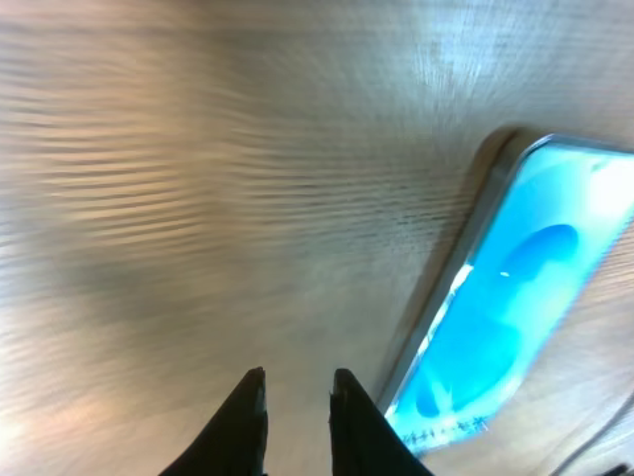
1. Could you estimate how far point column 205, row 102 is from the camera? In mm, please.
75
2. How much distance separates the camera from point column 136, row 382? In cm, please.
10.4
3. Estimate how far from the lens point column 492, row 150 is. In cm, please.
11.4
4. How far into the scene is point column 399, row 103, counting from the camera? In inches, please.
3.7
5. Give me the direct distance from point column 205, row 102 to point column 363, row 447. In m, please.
0.062
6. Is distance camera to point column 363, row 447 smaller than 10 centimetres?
yep
